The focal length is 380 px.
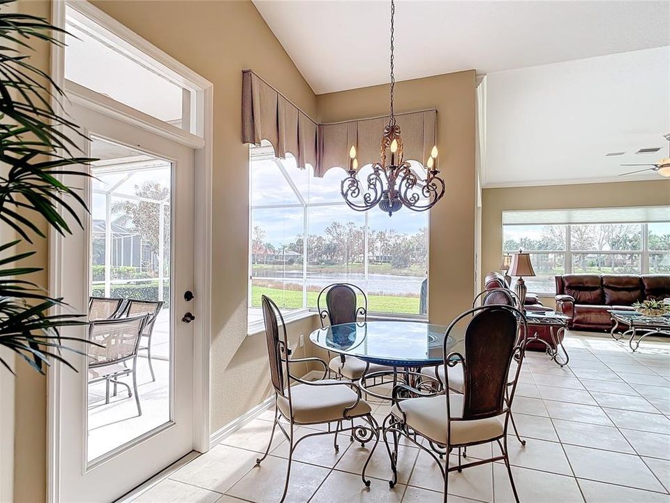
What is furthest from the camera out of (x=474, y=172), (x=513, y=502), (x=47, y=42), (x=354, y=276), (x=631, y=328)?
(x=631, y=328)

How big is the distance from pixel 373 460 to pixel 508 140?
541 cm

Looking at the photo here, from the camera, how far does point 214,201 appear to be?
2.66 metres

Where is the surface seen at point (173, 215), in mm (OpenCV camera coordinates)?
(-1032, -230, 2415)

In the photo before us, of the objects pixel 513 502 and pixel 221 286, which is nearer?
pixel 513 502

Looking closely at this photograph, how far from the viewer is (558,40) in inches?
125

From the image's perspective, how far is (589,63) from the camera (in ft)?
13.2

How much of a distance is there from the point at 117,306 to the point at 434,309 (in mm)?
2701

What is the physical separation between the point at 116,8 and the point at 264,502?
269 cm

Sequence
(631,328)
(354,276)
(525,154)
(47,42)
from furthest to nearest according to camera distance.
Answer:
1. (525,154)
2. (631,328)
3. (354,276)
4. (47,42)

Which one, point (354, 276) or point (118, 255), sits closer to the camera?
point (118, 255)

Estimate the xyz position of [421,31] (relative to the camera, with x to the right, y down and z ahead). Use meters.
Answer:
(0.73, -1.87, 3.21)

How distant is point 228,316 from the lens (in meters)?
2.82

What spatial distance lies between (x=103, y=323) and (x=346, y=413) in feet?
4.68

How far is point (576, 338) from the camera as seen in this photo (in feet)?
20.5

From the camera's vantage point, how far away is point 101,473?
6.36 ft

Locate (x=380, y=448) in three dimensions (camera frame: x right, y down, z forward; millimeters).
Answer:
(315, 1375, 2651)

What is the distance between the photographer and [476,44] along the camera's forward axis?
3.30 meters

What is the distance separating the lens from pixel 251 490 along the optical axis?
2148 mm

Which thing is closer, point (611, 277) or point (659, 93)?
point (659, 93)

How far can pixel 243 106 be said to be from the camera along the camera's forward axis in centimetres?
296

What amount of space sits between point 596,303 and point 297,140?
646 centimetres

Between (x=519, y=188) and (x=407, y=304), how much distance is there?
18.0 feet
